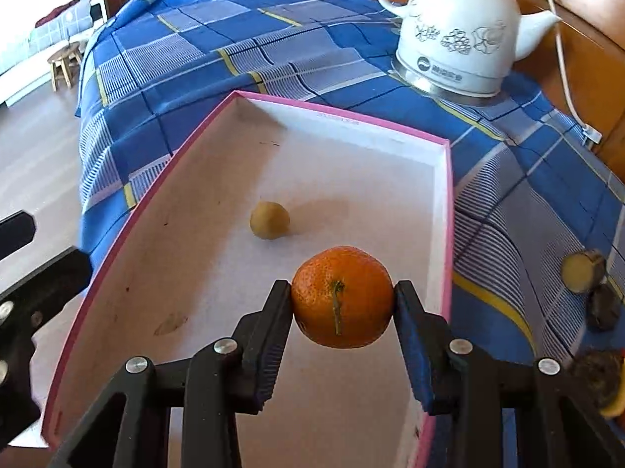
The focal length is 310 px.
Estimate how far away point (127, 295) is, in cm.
15.2
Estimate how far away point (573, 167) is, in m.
0.30
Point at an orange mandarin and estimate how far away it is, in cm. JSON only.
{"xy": [343, 297], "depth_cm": 10.2}
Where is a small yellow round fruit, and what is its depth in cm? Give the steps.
Location: (270, 220)
Opposite edges: (249, 219), (290, 222)
Size in pixels = sqrt((290 - 249)^2 + (222 - 219)^2) = 41 px
Actual size ≈ 2.5 cm
Depth = focal length * actual size / size in pixels = 310 * 2.5 / 41 = 18.9 cm
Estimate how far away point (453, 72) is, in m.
0.31
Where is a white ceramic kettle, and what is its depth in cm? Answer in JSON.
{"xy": [458, 24], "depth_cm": 26.7}
